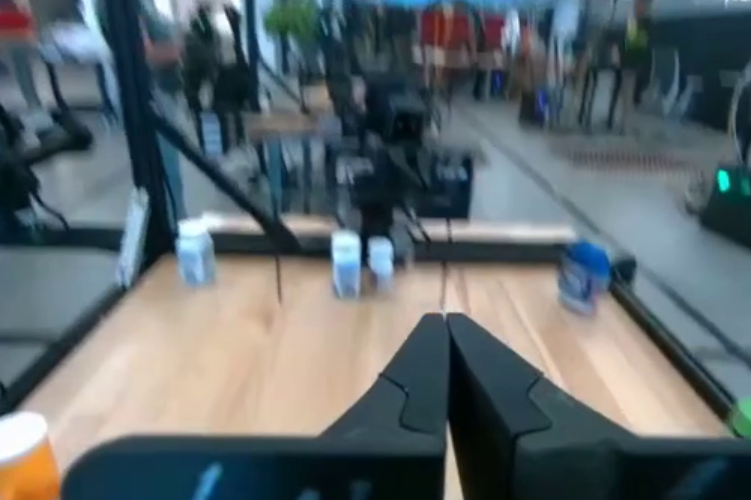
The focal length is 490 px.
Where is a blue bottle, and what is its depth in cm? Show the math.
Position in the image: (586, 266)
Edge pixels: (573, 309), (595, 245)
Span in the image = sqrt((595 - 573)^2 + (309 - 245)^2) = 68 px
Physical span ≈ 9.6 cm
Depth = focal length * physical span / span in the image = 490 * 9.6 / 68 = 69.2 cm
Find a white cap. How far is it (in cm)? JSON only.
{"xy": [12, 436], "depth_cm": 36.3}
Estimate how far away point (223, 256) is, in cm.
81.8
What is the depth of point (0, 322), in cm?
187.3
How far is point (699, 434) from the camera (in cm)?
48.4
